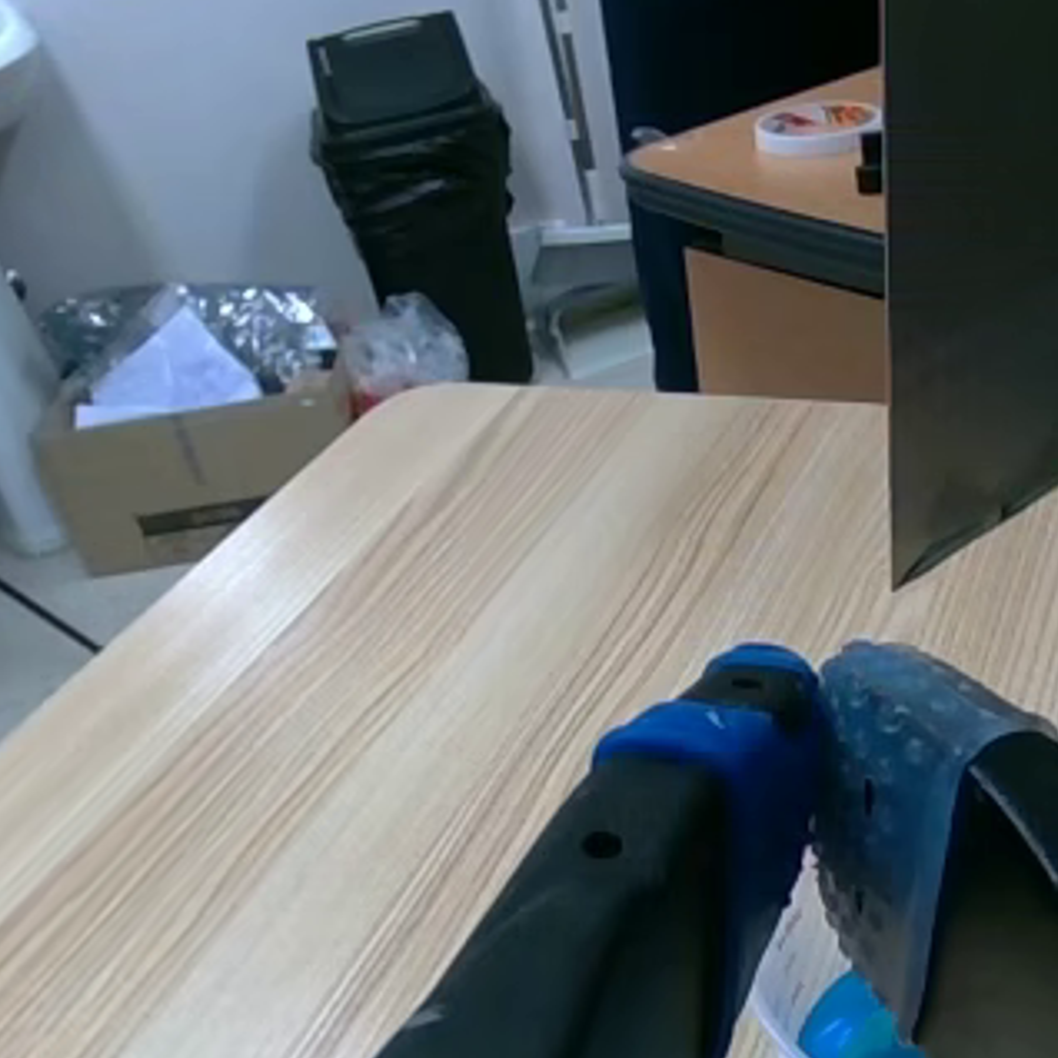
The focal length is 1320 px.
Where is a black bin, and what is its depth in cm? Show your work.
Location: (407, 141)
Edge pixels: (340, 212), (508, 194)
Size in pixels = sqrt((508 - 340)^2 + (212 - 194)^2) = 169 px
True size: about 27.7 cm
Depth = focal length * true size / size in pixels = 1320 * 27.7 / 169 = 216.4 cm
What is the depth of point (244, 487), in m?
2.018
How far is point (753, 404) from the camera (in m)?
0.628
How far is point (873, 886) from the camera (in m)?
0.115
